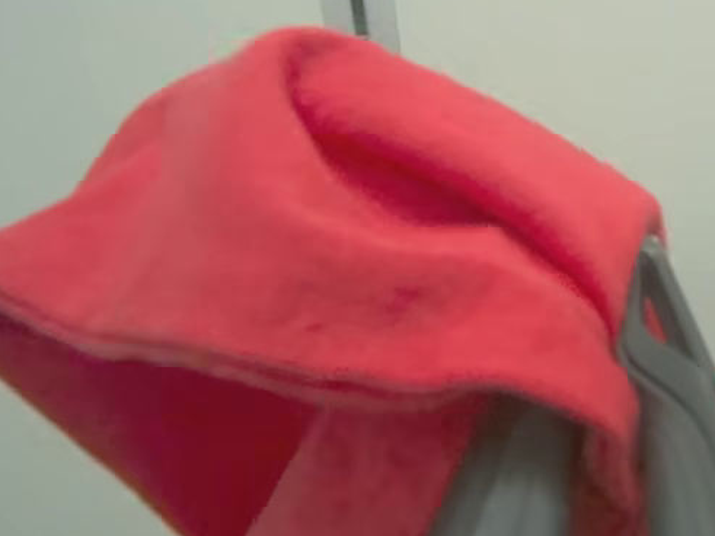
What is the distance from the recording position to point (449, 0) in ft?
2.77

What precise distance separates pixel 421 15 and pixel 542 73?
0.17 m

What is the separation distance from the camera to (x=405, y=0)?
84.4 cm

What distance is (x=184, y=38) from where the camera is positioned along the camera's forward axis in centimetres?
84.7

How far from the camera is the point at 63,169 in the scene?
0.87 meters

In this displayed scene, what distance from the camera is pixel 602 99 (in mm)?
889

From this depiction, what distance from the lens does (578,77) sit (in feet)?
2.88

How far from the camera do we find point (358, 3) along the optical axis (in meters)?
0.85

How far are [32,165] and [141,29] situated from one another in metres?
0.18

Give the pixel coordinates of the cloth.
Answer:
[348, 280]

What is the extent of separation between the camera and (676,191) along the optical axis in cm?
92.4

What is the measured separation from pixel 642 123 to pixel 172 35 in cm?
57.6

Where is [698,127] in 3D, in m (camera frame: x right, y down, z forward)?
(0.461, -0.191, 0.906)

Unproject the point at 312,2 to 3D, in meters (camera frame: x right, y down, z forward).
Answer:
(-0.053, -0.303, 0.843)
